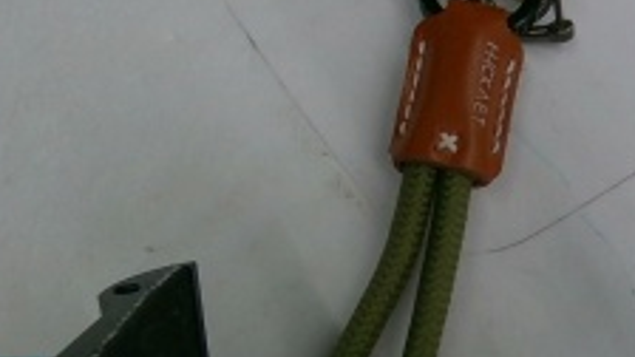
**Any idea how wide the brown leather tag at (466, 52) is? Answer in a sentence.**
Edge to edge, the brown leather tag at (466, 52) spans 0.022 m.

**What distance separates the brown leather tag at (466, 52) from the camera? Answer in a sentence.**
By my estimate, the brown leather tag at (466, 52) is 0.123 m from the camera.

